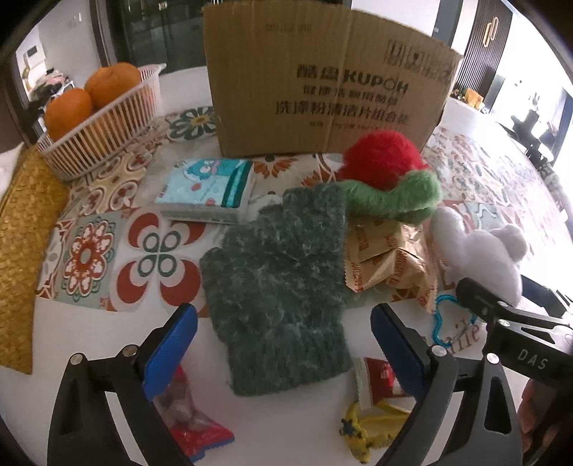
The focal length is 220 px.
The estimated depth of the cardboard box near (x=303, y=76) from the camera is 0.134 m.
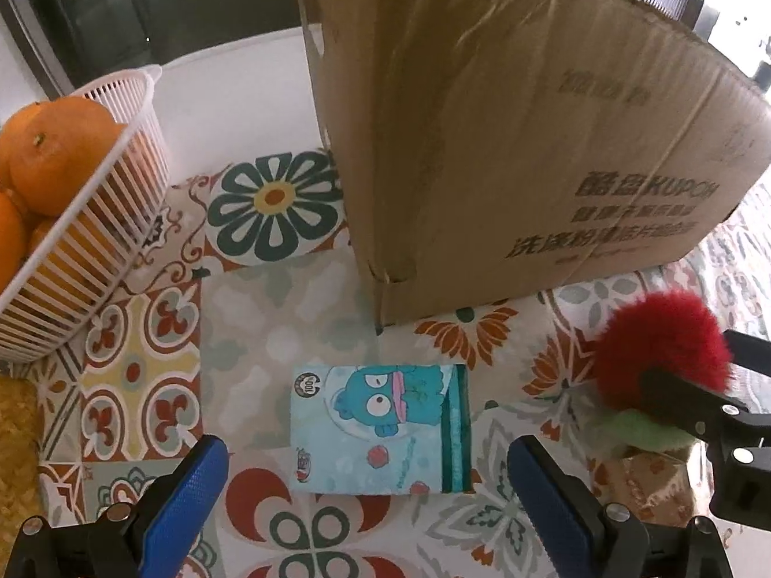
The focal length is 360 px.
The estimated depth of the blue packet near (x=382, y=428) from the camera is 0.131 m.
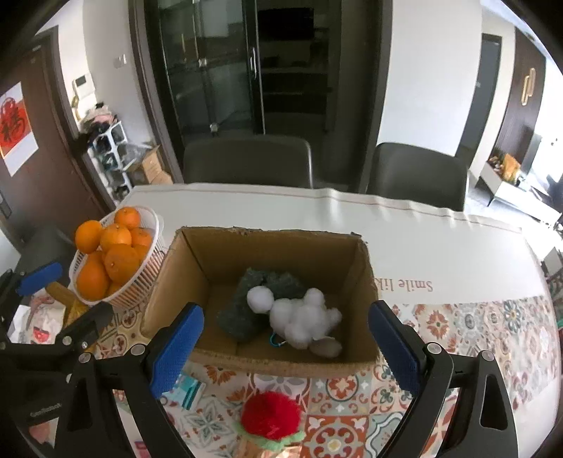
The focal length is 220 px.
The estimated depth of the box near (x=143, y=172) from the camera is 1.336 m.
